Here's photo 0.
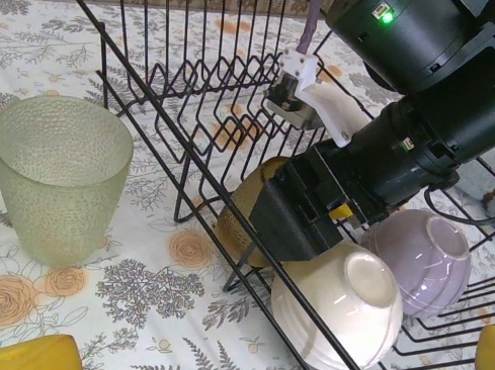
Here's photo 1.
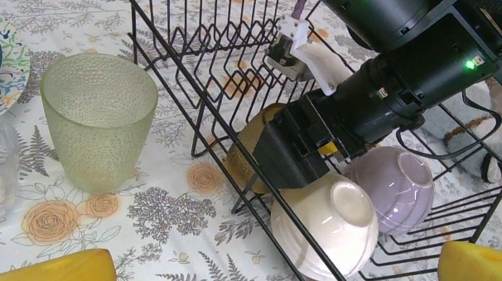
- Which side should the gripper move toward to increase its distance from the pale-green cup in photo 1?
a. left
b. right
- b. right
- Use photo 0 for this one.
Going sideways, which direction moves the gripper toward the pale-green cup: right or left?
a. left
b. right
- a. left
